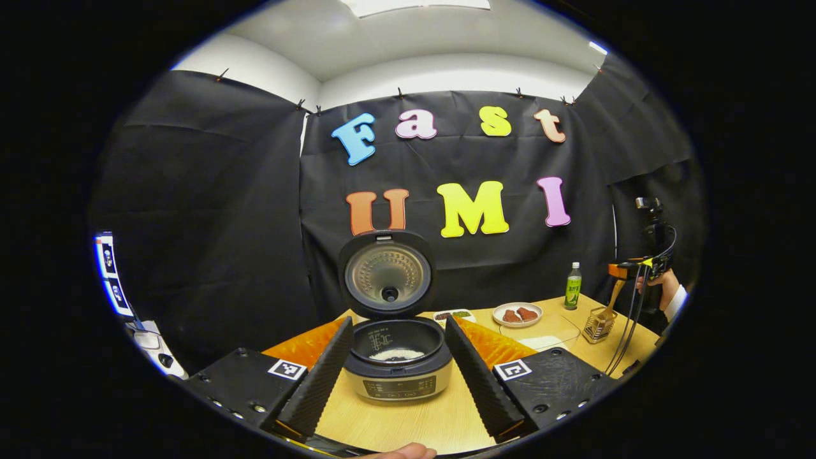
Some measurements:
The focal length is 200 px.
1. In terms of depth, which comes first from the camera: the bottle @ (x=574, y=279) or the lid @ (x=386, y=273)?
the lid
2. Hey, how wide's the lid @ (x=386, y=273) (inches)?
8.2in
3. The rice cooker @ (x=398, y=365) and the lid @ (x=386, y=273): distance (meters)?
0.228m
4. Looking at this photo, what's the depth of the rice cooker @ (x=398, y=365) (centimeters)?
26.3cm
